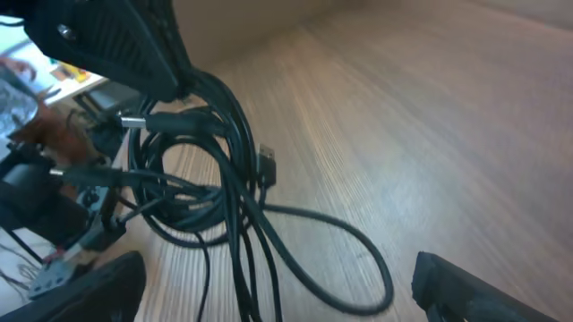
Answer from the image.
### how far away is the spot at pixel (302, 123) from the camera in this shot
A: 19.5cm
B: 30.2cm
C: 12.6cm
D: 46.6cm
D

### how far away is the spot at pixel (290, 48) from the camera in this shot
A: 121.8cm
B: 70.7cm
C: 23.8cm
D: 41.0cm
B

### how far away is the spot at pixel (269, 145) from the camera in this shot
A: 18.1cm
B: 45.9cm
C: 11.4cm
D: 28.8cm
B

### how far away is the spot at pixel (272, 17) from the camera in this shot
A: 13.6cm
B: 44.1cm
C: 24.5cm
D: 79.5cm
D

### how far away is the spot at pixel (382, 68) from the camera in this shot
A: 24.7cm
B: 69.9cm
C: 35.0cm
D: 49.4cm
D

